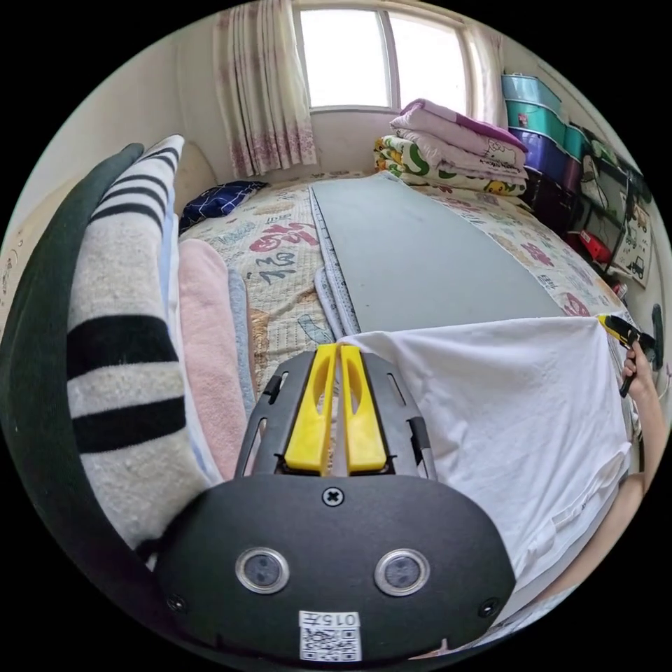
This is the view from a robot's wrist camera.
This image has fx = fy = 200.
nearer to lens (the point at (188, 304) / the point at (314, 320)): point at (188, 304)
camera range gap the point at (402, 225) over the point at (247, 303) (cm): 18.3
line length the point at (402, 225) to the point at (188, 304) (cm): 61.1
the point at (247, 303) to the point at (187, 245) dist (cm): 15.8
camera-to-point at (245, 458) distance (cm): 6.1
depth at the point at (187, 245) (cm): 23.8
